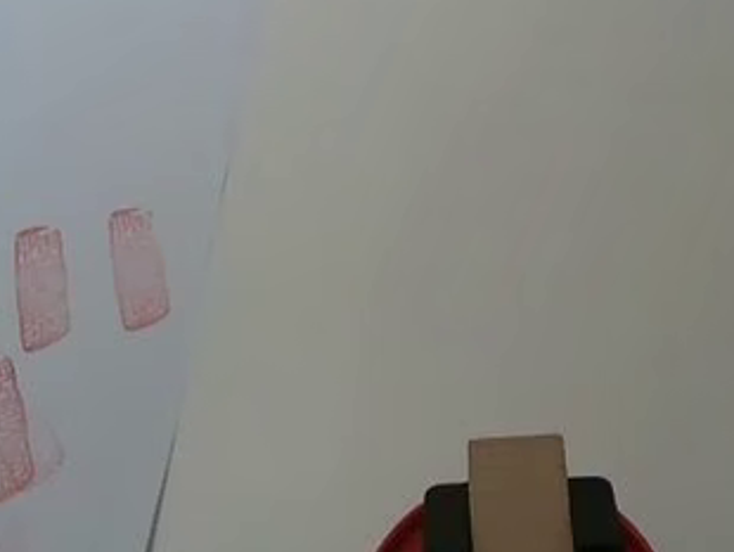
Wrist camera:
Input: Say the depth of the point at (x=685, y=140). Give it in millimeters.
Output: around 264 millimeters
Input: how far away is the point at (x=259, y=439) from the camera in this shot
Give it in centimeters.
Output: around 22.9 centimeters
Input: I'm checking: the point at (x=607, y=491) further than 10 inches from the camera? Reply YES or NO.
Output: NO
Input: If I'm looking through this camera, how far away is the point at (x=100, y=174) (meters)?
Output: around 0.284 meters
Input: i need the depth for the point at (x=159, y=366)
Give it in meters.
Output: around 0.244 meters
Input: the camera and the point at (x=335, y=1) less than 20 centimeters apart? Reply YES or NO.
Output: NO
